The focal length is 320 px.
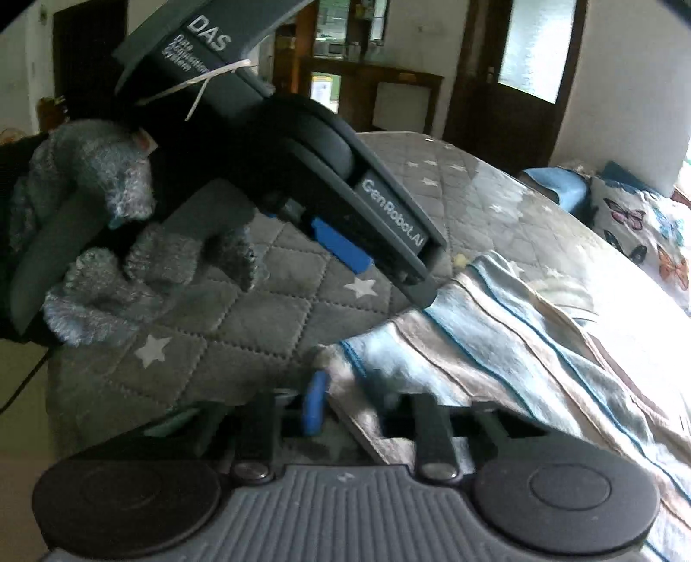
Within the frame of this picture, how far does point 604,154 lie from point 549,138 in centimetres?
40.7

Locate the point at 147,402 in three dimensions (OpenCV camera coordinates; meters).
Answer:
(-0.115, 0.060, 0.152)

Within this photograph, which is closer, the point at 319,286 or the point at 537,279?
the point at 319,286

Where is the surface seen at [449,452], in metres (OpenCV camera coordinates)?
(0.022, 0.033, 0.061)

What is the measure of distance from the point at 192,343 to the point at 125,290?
0.328 feet

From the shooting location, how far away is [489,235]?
329mm

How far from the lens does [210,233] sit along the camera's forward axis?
118 mm

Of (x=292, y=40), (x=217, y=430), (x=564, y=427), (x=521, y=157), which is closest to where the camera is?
(x=217, y=430)

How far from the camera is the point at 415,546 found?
36mm

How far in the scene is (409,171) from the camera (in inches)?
17.16

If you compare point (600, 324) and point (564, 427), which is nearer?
point (564, 427)

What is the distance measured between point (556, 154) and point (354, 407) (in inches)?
78.27

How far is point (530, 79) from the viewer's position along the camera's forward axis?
1.582m

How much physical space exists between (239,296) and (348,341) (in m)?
0.088

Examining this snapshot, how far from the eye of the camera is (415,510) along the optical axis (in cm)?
4.4

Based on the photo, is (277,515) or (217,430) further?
(217,430)

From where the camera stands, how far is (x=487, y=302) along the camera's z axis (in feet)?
0.752

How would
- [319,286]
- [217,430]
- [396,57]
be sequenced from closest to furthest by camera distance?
[217,430] < [319,286] < [396,57]

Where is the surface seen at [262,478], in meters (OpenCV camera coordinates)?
(-0.016, 0.034, 0.052)

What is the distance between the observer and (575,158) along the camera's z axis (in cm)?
134.1

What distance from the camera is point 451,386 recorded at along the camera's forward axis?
17.7 centimetres

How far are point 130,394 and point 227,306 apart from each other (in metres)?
0.091

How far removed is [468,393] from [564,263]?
25.3 centimetres
